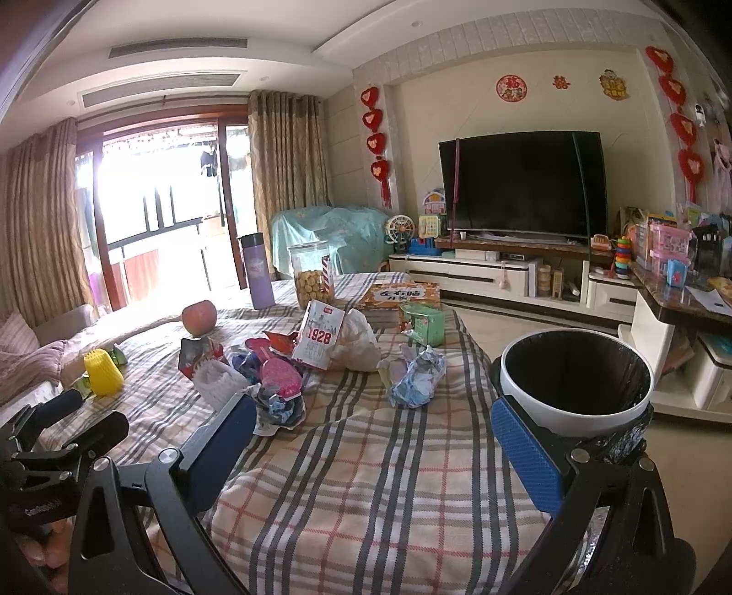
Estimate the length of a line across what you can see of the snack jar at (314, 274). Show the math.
Actual span ≈ 9.5 cm
Endpoints: (294, 278), (333, 271)
Span in the image = √((333 − 294)² + (278 − 271)²) = 40 px
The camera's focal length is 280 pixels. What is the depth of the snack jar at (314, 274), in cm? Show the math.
Depth = focal length × actual span ÷ span in the image = 280 × 9.5 ÷ 40 = 66.5 cm
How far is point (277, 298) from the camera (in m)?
0.777
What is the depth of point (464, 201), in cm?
184.7
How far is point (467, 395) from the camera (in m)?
0.290
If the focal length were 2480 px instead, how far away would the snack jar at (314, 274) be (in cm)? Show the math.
Depth = focal length × actual span ÷ span in the image = 2480 × 9.5 ÷ 40 = 589.0 cm
